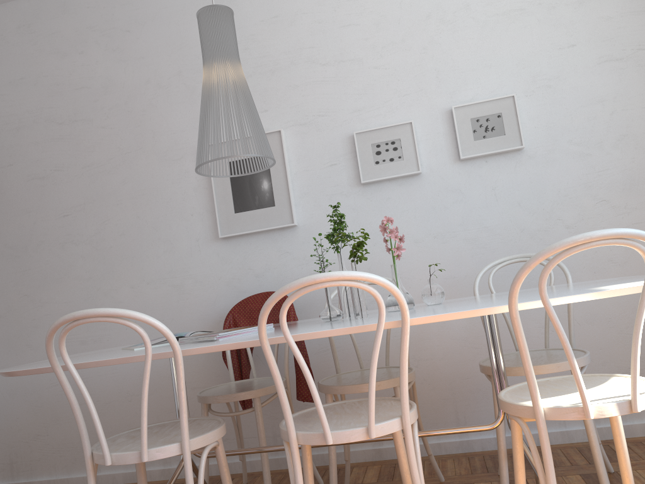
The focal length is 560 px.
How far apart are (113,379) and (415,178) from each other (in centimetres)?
201

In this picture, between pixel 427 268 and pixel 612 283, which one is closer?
pixel 612 283

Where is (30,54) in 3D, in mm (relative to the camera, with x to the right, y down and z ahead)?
(-1754, -1184, 3355)

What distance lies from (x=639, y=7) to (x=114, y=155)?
286cm

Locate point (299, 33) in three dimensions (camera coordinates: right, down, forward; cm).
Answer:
(-13, -119, 304)

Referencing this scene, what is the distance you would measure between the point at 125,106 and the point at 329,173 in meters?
1.27

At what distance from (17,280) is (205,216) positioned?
122 cm

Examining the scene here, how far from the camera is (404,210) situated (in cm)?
289

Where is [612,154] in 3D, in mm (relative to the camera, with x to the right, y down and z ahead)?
(1407, -470, 2708)

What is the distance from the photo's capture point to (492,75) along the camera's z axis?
9.30ft

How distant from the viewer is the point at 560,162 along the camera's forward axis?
275 centimetres

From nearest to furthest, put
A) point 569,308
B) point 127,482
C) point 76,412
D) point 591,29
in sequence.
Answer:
point 76,412 < point 569,308 < point 591,29 < point 127,482

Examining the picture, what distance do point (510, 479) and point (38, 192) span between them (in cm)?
294

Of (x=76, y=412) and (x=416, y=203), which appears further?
(x=416, y=203)

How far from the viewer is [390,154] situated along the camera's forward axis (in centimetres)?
287

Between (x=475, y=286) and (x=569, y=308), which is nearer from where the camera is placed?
(x=569, y=308)

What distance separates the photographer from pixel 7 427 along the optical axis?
10.7 feet

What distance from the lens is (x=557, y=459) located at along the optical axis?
8.12ft

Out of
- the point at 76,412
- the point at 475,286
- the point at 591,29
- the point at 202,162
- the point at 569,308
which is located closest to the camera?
the point at 76,412

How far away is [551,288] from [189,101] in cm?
219

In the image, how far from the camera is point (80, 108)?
327 centimetres

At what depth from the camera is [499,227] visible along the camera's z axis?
9.16 feet

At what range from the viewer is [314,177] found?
2985 mm
